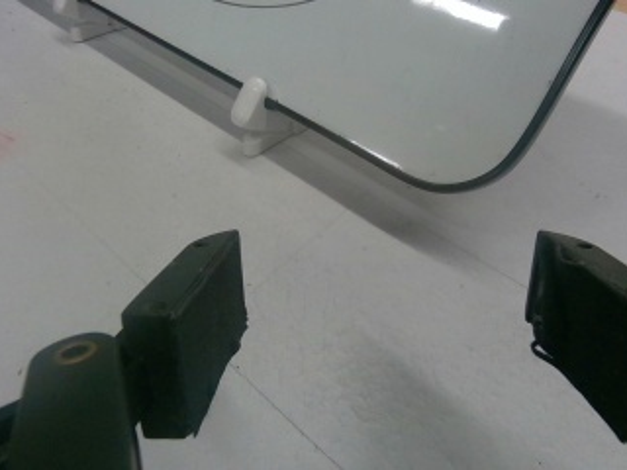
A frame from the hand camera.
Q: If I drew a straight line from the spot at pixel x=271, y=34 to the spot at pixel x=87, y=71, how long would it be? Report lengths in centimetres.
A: 13.9
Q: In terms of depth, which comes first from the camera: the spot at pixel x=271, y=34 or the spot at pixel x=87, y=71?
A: spot at pixel x=271, y=34
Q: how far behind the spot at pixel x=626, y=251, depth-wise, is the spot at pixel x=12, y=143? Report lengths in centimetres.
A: 5.2
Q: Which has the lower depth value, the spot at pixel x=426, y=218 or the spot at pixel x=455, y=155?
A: spot at pixel x=455, y=155
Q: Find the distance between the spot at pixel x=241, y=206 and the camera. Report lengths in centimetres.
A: 19.1
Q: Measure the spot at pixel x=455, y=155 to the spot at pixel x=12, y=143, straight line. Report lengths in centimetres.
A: 21.3
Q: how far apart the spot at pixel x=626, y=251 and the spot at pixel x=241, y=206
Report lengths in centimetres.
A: 16.7
